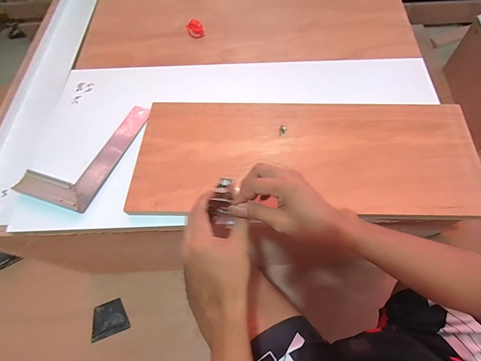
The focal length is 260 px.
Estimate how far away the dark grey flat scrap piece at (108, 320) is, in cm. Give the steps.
Edge pixels: (90, 339), (130, 323)
Physical size ≈ 12.4 cm
Size in pixels = √((130 - 90)² + (339 - 323)²) = 43 px
Depth = focal length · physical size / size in pixels = 260 · 12.4 / 43 = 75.0 cm
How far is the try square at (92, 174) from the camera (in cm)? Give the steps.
Edge pixels: (13, 190), (149, 109)
Physical size ≈ 30.6 cm
Size in pixels = √((149 - 13)² + (190 - 109)²) = 158 px
Depth = focal length · physical size / size in pixels = 260 · 30.6 / 158 = 50.4 cm
